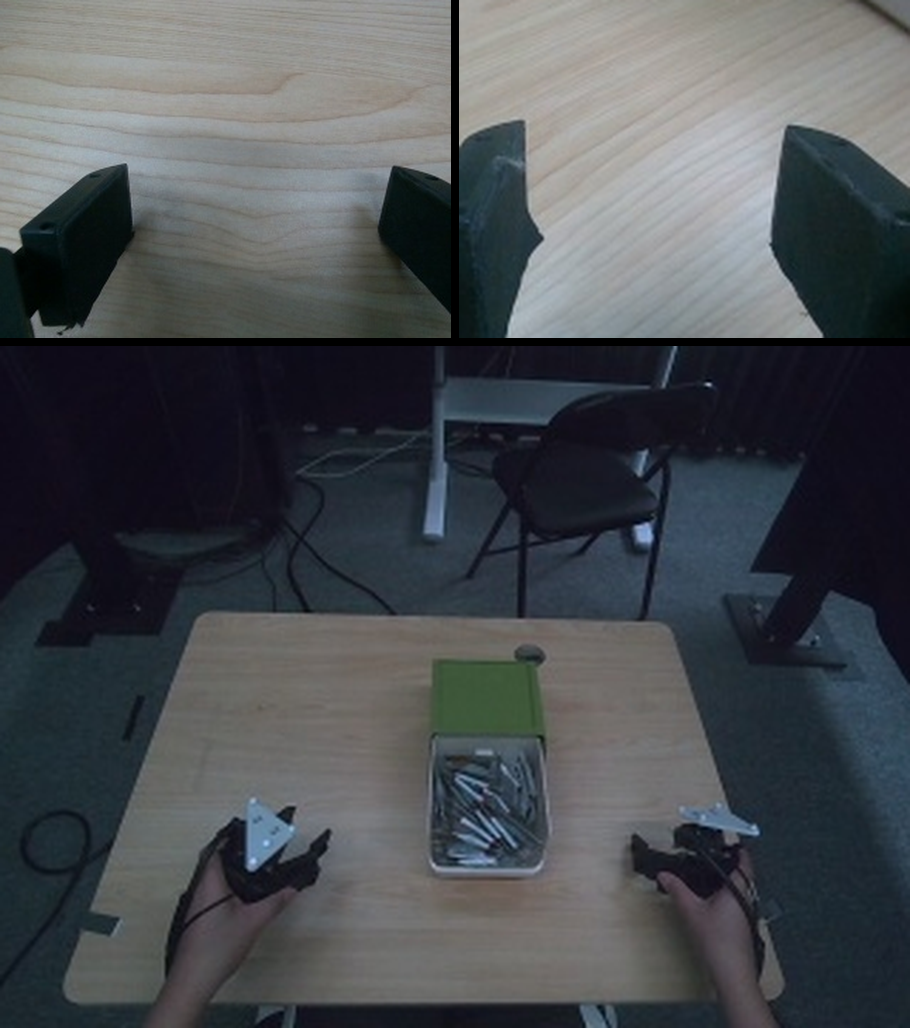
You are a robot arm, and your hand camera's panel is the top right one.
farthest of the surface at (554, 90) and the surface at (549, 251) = the surface at (554, 90)
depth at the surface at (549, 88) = 8.5 inches
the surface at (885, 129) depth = 7.9 inches
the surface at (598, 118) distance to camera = 8.1 inches
